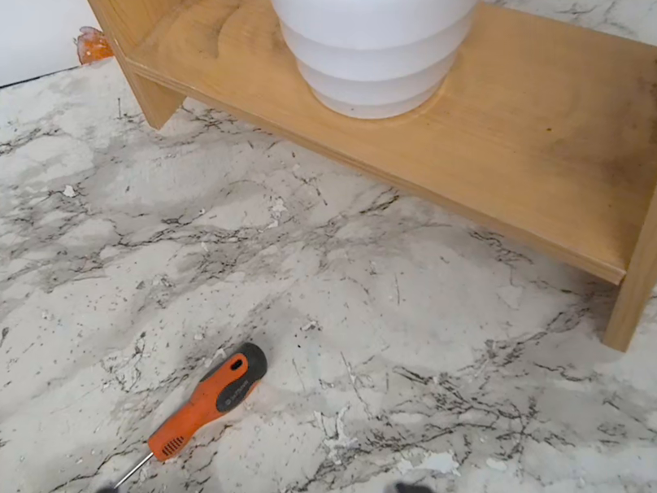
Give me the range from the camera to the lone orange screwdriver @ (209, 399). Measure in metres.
It's 0.319m away.
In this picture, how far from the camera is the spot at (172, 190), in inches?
It's 16.3in away.
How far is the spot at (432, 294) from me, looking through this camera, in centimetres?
It's 36.7cm away.
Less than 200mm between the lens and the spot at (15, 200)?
No
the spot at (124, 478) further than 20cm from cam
Yes
